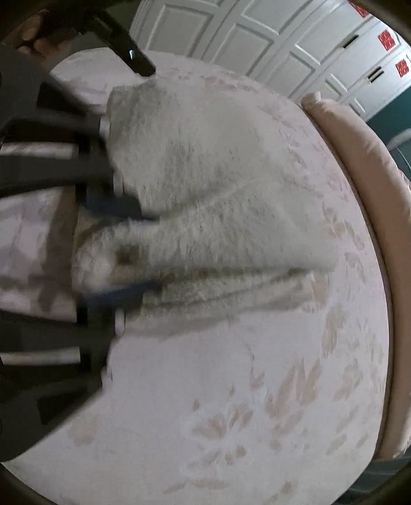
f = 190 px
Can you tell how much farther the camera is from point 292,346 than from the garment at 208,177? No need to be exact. 56 mm
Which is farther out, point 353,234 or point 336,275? Point 353,234
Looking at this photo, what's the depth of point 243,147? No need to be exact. 133 mm
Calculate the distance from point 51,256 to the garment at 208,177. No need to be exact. 121 mm
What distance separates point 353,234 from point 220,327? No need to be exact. 346 mm
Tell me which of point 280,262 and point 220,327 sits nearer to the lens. Point 280,262
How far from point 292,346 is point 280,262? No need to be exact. 117 mm
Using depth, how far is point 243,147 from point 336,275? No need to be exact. 224 mm
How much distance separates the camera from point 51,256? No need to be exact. 106 mm
